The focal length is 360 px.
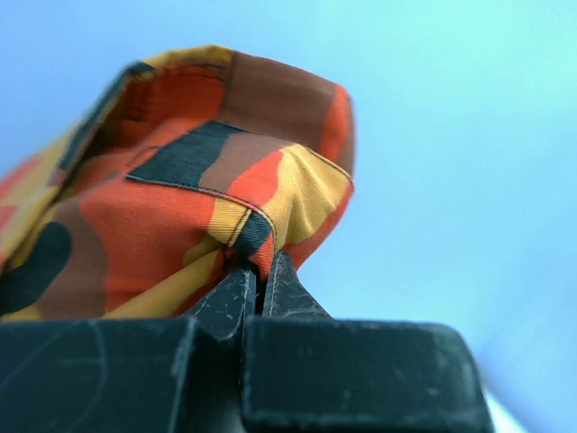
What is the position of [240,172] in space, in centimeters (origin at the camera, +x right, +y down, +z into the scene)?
(-1.6, -1.8, 13.4)

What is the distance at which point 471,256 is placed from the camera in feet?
2.413

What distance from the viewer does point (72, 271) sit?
0.133m

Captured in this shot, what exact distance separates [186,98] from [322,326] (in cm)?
16.2

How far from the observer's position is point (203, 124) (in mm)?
171

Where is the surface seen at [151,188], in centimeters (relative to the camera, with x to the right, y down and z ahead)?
(-4.7, -1.2, 12.9)

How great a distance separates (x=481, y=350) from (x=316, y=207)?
1086mm

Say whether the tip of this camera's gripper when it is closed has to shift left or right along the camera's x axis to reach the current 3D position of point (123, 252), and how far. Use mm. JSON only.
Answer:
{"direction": "left", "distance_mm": 52}

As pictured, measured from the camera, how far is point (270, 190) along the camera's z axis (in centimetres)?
13.0

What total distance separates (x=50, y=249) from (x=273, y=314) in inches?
4.07

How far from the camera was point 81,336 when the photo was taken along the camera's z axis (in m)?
0.033

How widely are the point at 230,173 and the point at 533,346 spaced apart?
1.049m

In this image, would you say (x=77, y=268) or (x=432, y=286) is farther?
(x=432, y=286)

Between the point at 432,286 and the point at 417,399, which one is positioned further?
the point at 432,286

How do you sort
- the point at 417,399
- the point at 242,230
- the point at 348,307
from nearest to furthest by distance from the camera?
the point at 417,399 < the point at 242,230 < the point at 348,307

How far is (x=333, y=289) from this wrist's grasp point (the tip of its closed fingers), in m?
0.488

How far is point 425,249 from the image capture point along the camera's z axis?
67.1 centimetres

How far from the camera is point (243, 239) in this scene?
11.6cm

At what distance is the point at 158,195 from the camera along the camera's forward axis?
0.126 metres

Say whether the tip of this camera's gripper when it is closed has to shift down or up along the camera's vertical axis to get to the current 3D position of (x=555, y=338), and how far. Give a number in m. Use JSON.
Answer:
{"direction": "down", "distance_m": 0.268}

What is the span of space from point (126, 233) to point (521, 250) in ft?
2.973

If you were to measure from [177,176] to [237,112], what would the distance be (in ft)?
0.187

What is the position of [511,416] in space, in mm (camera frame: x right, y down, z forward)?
(572, 488, 870)

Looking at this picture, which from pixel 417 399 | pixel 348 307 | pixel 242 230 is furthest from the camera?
pixel 348 307

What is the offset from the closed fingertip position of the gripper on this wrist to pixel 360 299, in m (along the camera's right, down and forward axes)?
(0.151, 0.130, 0.509)

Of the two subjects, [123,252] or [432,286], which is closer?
[123,252]

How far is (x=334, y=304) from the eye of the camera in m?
0.639
